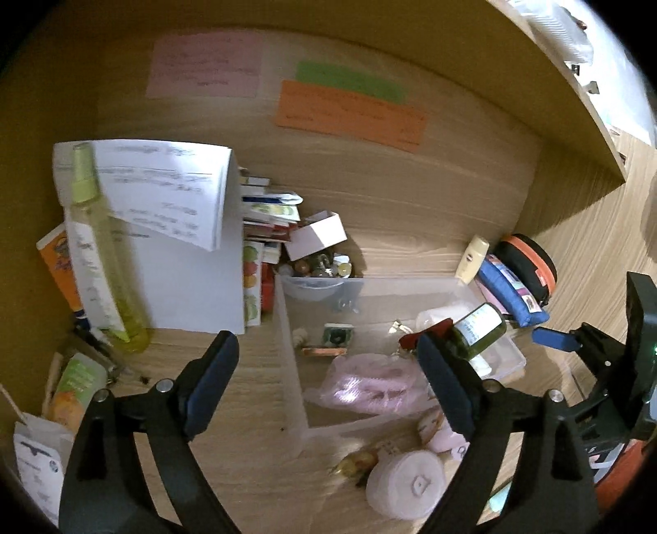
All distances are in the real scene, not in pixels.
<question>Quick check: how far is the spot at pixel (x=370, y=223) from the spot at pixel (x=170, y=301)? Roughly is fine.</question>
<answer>30 cm</answer>
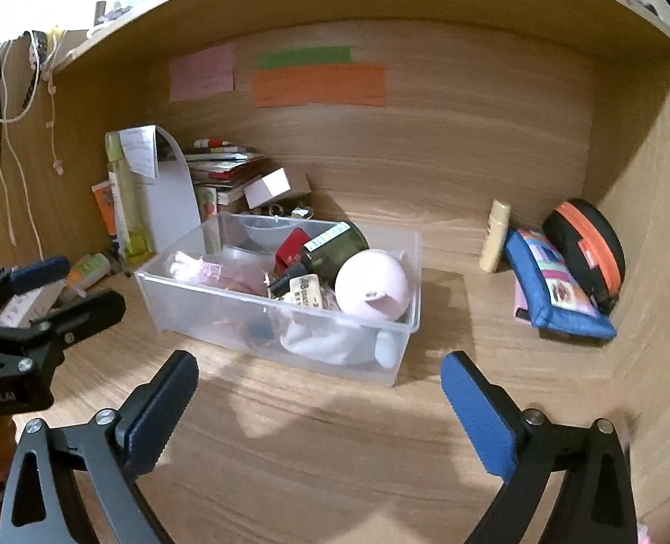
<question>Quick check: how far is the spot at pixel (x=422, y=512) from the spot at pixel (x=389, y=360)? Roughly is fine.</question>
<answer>12 cm</answer>
